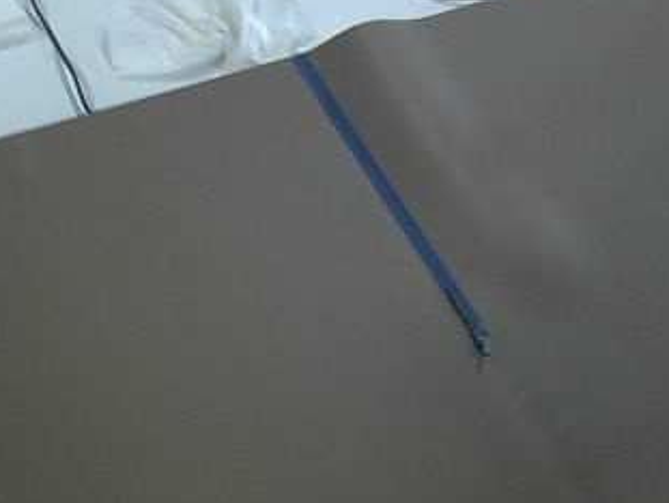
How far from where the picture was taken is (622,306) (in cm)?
57.2

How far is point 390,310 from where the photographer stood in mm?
550

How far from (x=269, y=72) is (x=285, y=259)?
14.4 cm

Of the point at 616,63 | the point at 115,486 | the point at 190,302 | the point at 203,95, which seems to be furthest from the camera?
the point at 616,63

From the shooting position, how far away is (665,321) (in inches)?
22.43

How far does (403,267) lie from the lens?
1.865ft

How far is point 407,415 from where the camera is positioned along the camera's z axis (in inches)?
20.20

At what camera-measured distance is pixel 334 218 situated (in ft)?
1.912

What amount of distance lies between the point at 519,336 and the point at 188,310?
7.06 inches

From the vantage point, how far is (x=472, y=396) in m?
0.525

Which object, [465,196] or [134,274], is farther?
[465,196]

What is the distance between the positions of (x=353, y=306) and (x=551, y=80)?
0.223 meters

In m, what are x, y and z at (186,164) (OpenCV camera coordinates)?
(-0.087, -0.051, 0.592)

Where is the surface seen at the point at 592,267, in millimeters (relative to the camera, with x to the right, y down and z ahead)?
(145, 10, 585)

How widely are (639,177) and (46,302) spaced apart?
1.178ft

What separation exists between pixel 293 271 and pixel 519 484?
0.165m

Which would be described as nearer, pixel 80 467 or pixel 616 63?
pixel 80 467

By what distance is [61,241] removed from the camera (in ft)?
1.798

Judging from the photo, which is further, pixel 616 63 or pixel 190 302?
pixel 616 63

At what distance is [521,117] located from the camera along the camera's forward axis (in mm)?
648

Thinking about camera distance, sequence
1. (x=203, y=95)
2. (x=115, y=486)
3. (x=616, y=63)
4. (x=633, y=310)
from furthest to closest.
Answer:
(x=616, y=63) > (x=203, y=95) > (x=633, y=310) > (x=115, y=486)

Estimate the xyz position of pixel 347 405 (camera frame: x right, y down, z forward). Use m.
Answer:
(0.007, 0.079, 0.512)

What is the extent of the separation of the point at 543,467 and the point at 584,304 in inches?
4.17
